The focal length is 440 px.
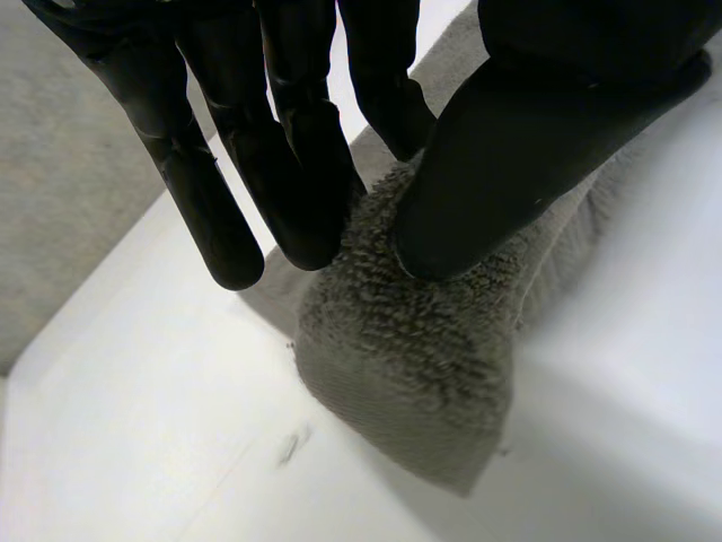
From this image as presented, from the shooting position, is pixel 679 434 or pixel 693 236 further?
pixel 693 236

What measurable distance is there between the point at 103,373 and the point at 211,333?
0.565 ft

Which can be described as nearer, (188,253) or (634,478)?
(634,478)

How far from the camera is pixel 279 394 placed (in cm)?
29.2

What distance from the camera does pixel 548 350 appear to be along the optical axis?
201mm

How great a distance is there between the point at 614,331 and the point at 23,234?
72.5cm

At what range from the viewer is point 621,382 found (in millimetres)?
178

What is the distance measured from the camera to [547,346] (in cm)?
20.3

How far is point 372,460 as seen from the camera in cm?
22.3

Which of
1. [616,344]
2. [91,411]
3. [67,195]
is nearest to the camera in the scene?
[616,344]

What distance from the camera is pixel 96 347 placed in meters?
0.514

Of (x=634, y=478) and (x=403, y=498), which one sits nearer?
(x=634, y=478)

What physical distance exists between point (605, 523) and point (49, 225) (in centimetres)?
73.0

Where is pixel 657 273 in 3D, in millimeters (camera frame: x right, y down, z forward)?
(131, 0, 194)

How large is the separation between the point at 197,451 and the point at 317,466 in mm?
115

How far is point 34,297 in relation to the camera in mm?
643

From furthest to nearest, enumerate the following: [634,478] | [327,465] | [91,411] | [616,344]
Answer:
[91,411], [327,465], [616,344], [634,478]

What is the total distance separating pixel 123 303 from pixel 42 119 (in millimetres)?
282

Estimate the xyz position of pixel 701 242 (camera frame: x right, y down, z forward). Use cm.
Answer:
(14.8, -1.4, 19.2)

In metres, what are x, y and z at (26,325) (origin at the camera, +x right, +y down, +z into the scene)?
(-0.496, 0.075, 0.648)

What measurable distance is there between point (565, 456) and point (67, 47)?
0.727 meters

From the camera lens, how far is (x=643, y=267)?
199 mm

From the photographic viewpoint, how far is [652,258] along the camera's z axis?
19.9 centimetres
